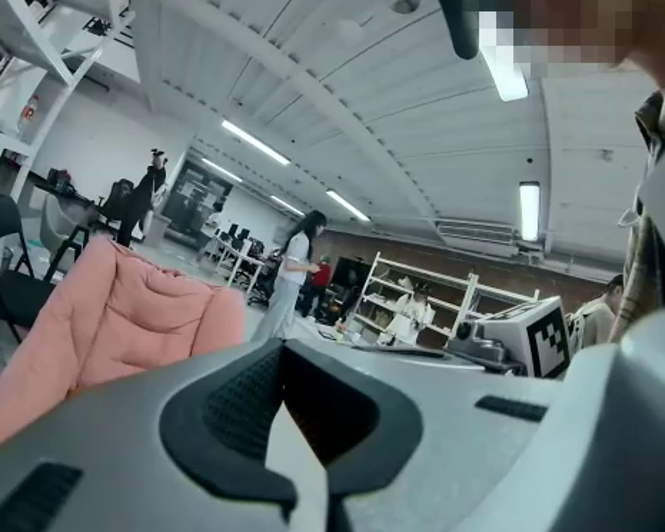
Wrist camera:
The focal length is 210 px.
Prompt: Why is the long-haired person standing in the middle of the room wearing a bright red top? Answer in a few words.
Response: Their top is pale, not red.

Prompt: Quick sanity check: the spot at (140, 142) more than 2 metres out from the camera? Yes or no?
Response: Yes

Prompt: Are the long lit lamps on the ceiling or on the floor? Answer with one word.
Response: Ceiling

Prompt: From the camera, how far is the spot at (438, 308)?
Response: About 3.88 metres

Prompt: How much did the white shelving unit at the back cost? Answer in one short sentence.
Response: I can't tell its price from a photo.

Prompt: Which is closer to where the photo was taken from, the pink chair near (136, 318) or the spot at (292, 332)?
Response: The pink chair near (136, 318)

